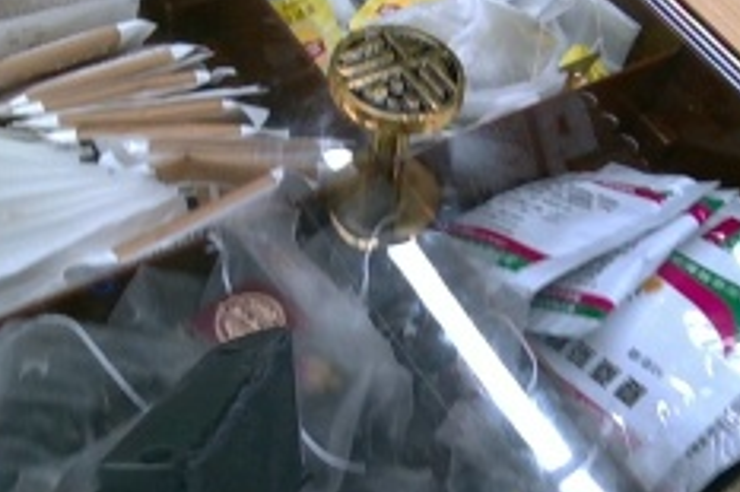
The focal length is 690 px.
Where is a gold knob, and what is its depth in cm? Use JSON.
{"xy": [395, 71], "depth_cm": 16.5}
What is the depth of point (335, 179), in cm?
18.5
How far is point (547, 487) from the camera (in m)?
0.152
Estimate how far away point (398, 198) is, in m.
0.185
